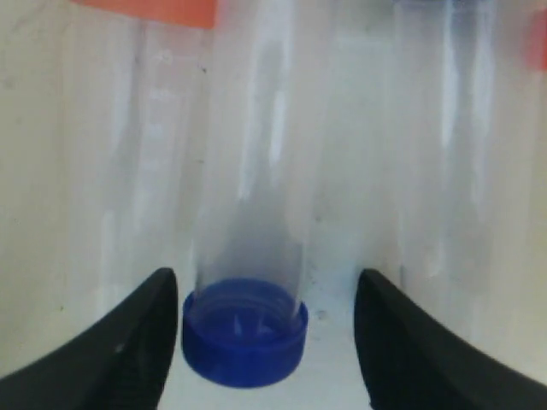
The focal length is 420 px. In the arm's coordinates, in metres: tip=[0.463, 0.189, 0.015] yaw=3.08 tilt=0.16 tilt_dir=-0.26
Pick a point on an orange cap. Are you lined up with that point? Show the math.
Orange cap: at (192, 13)
Going straight down, the gripper lands at: (270, 299)
Gap right in the picture ≈ -0.023 m
Gap up in the picture ≈ 0.076 m
Picture right, in the arm's axes = (cos(yaw), sin(yaw)) = (cos(3.08), sin(3.08)) = (-0.998, 0.062)
Picture up, in the arm's axes = (-sin(yaw), cos(yaw)) = (-0.062, -0.998)
Move = gap right × picture right + gap up × picture up = -0.023 × (-0.998, 0.062) + 0.076 × (-0.062, -0.998) = (0.018, -0.077) m
New position = tip + move = (0.463, 0.189) + (0.018, -0.077) = (0.481, 0.112) m
Length of the move = √(0.018² + (-0.077)²) = 0.079 m
Lined up (within 0.02 m)? 0.079 ≥ 0.02, so no
